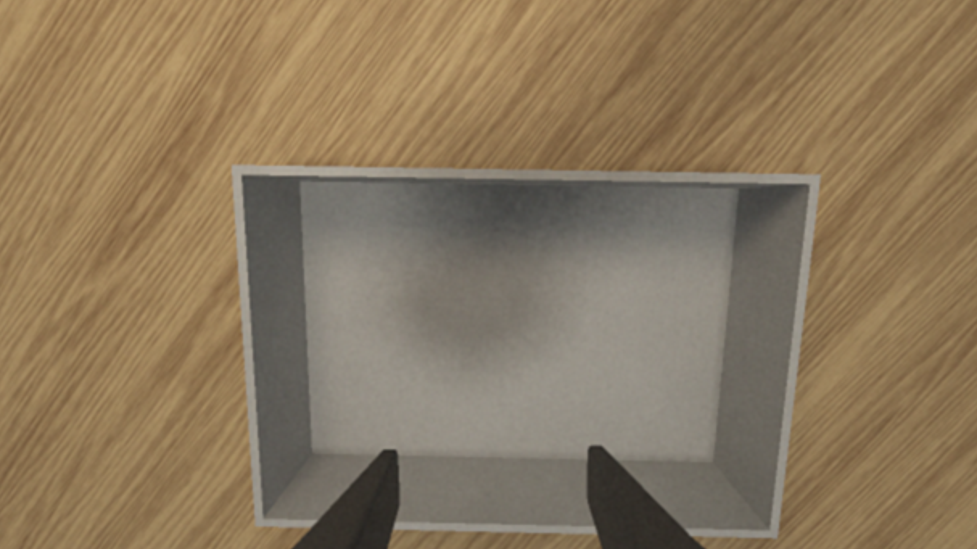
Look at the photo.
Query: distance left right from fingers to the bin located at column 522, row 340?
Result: Close to 0.020 meters to the right.
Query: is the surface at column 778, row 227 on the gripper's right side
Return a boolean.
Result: True
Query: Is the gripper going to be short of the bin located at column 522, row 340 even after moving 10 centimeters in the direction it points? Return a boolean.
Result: True
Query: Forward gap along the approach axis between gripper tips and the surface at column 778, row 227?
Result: Close to 0.111 meters.
